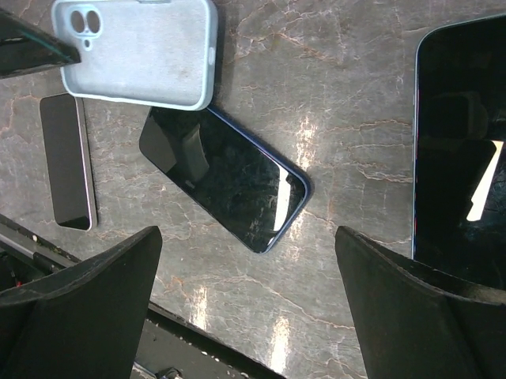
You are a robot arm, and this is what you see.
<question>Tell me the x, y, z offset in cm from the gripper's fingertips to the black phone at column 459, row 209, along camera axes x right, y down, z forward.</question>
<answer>(11.2, -1.1, 1.2)</answer>
